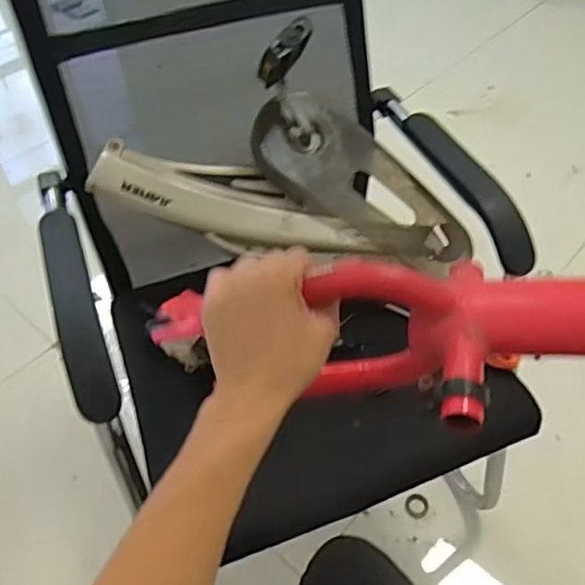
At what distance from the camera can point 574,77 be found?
2.386 meters

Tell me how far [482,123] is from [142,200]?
5.458 ft

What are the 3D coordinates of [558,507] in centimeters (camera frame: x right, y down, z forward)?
(50.8, 41.0, 115.3)

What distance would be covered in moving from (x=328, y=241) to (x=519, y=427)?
33.8cm

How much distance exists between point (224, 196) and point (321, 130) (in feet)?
0.534

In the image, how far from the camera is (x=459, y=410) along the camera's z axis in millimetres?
367

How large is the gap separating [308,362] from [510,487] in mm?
969

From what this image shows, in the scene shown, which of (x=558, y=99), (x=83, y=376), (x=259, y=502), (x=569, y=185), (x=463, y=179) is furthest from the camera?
(x=558, y=99)

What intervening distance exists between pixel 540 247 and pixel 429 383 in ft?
4.828

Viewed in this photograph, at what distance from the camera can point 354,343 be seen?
31.15 inches

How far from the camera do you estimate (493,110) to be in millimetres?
2158

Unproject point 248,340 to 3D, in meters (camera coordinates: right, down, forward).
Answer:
(-0.028, 0.031, 0.390)

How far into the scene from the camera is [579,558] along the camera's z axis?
1.107 metres

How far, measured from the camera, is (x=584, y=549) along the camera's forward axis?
1.110 meters

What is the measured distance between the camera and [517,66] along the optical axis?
2547 millimetres

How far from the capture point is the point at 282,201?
0.808 m

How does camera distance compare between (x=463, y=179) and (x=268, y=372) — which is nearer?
(x=268, y=372)

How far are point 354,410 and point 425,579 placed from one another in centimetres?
55.1

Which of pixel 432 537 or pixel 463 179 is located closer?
pixel 463 179

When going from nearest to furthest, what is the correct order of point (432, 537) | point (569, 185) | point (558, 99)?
point (432, 537), point (569, 185), point (558, 99)

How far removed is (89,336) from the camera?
0.616 m

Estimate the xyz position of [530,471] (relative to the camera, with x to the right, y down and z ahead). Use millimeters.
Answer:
(470, 355, 1196)

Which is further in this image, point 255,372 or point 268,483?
point 268,483
